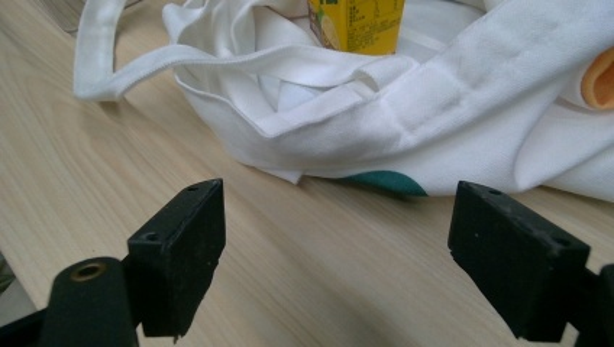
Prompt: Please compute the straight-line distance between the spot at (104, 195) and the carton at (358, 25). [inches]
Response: That's roughly 7.1 in.

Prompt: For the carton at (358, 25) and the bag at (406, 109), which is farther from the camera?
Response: The carton is deeper.

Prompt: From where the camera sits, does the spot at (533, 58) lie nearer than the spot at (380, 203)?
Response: yes

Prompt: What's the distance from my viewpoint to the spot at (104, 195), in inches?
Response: Roughly 7.2 in.

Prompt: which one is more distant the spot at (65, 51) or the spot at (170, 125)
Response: My answer is the spot at (65, 51).

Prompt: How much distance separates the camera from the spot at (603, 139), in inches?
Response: Somewhere near 5.7 in.

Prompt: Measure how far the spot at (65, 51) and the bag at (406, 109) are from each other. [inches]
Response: Roughly 10.8 in in a straight line.

